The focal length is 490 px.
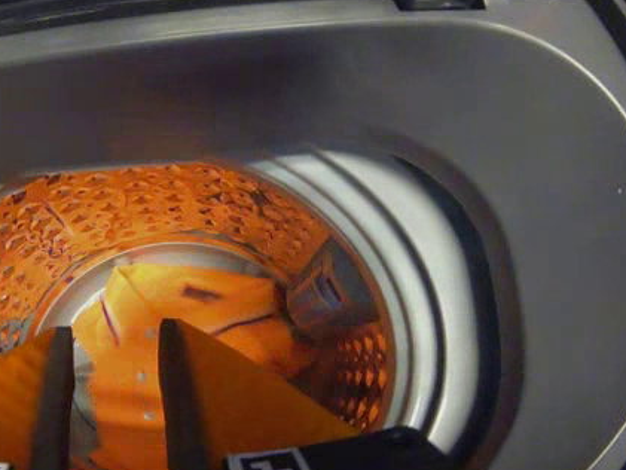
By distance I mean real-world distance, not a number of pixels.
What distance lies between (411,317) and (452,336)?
2.0 cm

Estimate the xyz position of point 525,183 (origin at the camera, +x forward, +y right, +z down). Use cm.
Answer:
(15.4, 7.4, -1.5)

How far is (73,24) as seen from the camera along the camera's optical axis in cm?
11.1

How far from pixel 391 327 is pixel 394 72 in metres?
0.110

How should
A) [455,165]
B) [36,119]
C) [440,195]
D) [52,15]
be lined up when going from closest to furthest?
[52,15] < [36,119] < [455,165] < [440,195]

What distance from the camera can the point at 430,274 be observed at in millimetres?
188

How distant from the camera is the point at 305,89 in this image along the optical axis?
5.77 inches

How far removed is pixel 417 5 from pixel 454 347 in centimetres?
13.3

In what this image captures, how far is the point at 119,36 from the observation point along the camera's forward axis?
11.1cm

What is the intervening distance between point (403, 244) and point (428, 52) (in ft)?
0.289

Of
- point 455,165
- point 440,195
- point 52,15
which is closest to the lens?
point 52,15

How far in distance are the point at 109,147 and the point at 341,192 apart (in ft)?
0.312

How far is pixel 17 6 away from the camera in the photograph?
0.358 feet

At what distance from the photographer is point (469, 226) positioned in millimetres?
188

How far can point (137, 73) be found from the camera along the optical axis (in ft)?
0.404

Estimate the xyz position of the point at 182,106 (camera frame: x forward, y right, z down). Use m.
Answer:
(0.144, -0.040, -0.046)

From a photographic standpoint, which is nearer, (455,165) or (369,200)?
(455,165)

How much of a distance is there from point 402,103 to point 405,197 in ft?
0.164

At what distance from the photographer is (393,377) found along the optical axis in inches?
7.53

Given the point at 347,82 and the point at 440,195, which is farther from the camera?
the point at 440,195

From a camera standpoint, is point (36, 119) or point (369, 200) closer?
point (36, 119)

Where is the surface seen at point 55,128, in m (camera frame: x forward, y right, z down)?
(0.142, -0.085, -0.040)

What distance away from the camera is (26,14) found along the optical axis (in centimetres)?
11.0
